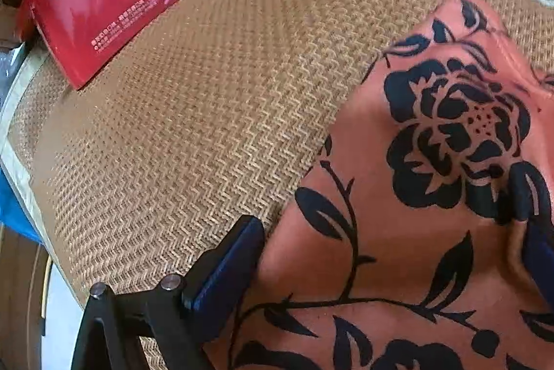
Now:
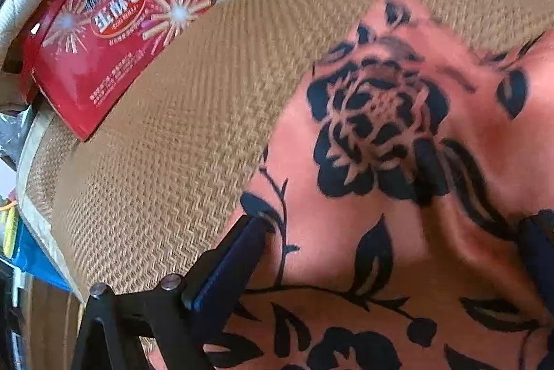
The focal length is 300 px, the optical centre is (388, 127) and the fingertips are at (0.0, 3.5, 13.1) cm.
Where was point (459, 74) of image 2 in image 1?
[528, 92]
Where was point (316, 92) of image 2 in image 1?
[394, 87]
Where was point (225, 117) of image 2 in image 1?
[261, 90]
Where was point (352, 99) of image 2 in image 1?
[443, 105]
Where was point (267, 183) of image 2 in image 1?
[330, 179]
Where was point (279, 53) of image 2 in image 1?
[325, 29]
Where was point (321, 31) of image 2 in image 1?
[374, 14]
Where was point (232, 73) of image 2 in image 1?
[266, 41]
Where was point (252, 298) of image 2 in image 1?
[311, 311]
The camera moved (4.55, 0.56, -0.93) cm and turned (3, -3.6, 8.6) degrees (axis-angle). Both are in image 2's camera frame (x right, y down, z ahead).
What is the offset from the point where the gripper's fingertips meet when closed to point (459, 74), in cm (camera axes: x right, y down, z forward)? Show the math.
Match in image 1: (528, 92)
Lens distortion: too large to triangulate
Depth ~ 15.0 cm
Right of the camera ~ 3.7 cm
Down from the camera ~ -2.8 cm
Offset = (right, down, depth) - fingertips = (3.7, -2.8, 15.0) - (0.0, 3.5, 13.1) = (3.7, -6.3, 1.9) cm
Between the fingers? no
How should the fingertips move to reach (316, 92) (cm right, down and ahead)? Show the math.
Match in image 1: (394, 87)
Lens distortion: small
Corrected for the turn = (394, 87) rotated by (-3, 3.6, -8.6) degrees = (408, 101)
Disparity in x = 408 - 316 = 92 px
Pixels from centre = 408 - 388 = 20 px
Depth = (focal length * move right - pixels from centre * move ahead) / disparity = (300 * 4.55 - 20 * (-0.93)) / 92 = (1365 - (-18.6)) / 92 = 1383.6 / 92 = 15.0 cm
Right of the camera = (x - centre x) * depth / focal length = (316 - 388) * 15.0 / 300 = -3.6 cm
Down from the camera = (y - centre y) * depth / focal length = (92 - 127) * 15.0 / 300 = -1.8 cm
Offset = (right, down, depth) - fingertips = (-3.6, -1.8, 15.0) - (0.0, 3.5, 13.1) = (-3.6, -5.3, 1.9) cm
Between the fingers? no
